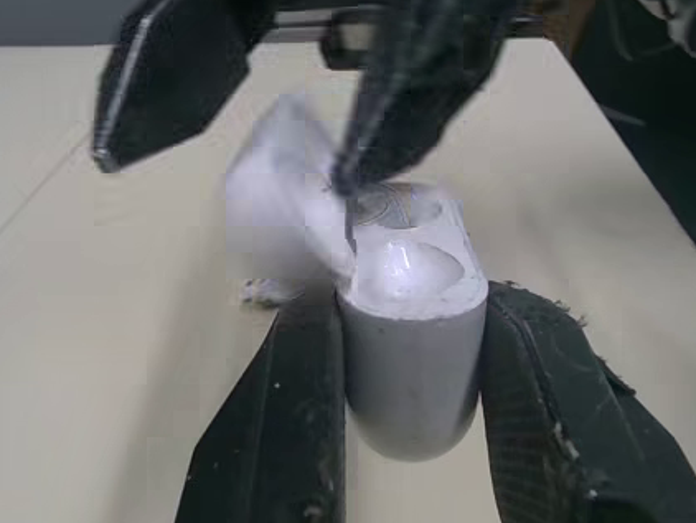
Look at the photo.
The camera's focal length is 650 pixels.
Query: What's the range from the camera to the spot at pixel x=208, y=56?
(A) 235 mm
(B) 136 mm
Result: B
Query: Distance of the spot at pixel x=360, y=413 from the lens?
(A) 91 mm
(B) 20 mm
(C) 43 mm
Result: A
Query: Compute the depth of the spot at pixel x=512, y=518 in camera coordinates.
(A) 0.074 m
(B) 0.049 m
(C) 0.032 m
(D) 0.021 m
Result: A
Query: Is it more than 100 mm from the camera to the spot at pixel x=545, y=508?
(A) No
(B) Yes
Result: A
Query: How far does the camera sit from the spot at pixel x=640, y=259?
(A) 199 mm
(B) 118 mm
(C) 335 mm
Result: C
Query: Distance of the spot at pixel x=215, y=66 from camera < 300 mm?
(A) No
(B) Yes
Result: B
